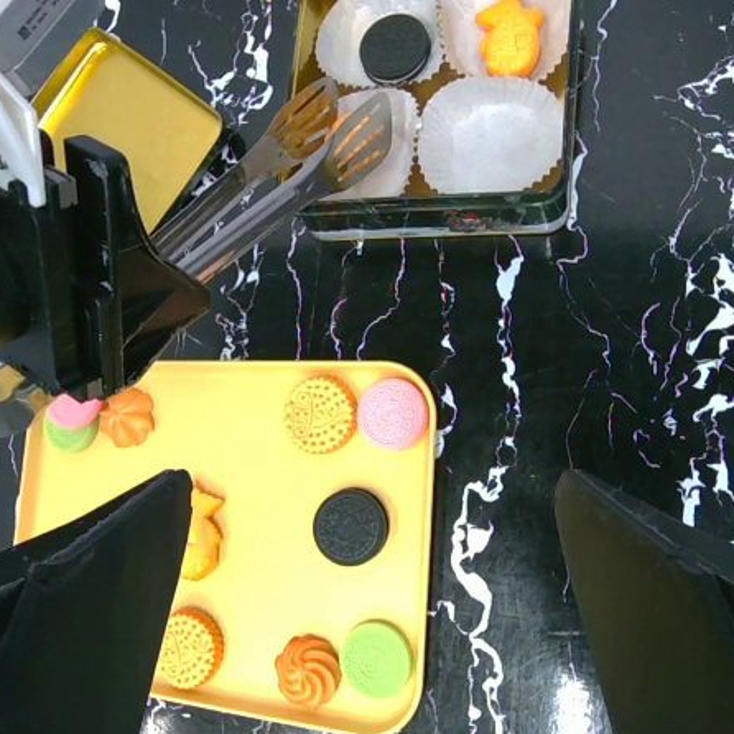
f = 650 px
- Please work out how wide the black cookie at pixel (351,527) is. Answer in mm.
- 45 millimetres
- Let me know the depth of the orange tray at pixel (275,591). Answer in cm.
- 40.8 centimetres
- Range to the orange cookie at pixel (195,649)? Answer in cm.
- 40.8 centimetres
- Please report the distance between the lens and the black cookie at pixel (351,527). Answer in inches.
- 15.2 inches
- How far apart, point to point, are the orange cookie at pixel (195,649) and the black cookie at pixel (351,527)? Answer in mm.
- 132 millimetres
